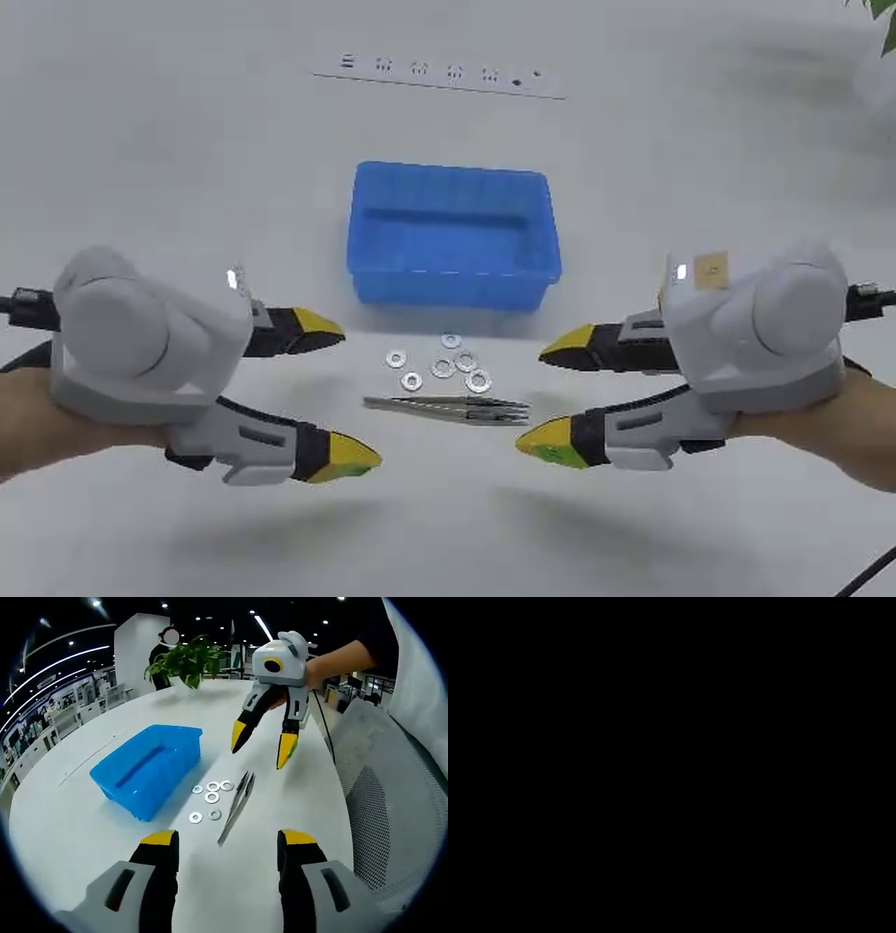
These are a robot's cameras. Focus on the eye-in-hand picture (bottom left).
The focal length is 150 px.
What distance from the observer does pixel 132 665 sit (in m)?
2.09

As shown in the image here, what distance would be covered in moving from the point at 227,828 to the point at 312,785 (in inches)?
6.08

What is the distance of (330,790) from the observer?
198 mm

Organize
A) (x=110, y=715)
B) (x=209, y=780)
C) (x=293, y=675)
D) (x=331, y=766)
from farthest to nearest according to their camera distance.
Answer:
(x=110, y=715) → (x=331, y=766) → (x=209, y=780) → (x=293, y=675)

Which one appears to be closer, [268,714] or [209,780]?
[209,780]

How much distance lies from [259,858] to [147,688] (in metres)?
3.21

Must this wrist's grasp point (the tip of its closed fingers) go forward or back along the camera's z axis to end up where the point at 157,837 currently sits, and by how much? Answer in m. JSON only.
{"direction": "back", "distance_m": 0.028}

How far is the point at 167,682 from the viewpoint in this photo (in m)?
0.64

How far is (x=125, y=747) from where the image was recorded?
21.3cm

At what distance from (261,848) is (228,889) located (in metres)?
0.06

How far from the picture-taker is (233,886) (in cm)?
10.4

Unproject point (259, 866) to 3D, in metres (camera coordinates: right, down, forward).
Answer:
(0.032, 0.101, 0.120)

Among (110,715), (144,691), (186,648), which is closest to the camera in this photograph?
(186,648)

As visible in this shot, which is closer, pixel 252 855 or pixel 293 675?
pixel 252 855

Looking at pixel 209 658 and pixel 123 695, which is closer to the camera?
pixel 209 658

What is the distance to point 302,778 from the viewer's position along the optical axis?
0.22 metres

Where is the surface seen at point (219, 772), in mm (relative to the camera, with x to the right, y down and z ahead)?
(-12, 11, 237)

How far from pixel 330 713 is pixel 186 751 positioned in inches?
203.15

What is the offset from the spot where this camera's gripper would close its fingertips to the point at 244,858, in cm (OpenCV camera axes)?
(1.4, 3.5, 1.3)

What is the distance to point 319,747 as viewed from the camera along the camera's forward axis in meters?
0.31

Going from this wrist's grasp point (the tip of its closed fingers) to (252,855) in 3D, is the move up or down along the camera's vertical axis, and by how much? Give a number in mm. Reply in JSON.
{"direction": "down", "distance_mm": 34}

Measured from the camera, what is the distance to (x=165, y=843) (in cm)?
8.3

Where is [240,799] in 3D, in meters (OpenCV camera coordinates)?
(0.018, 0.045, 0.192)

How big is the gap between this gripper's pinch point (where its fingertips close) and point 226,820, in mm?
51

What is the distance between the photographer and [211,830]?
15.5 cm

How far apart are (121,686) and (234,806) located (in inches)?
121.30
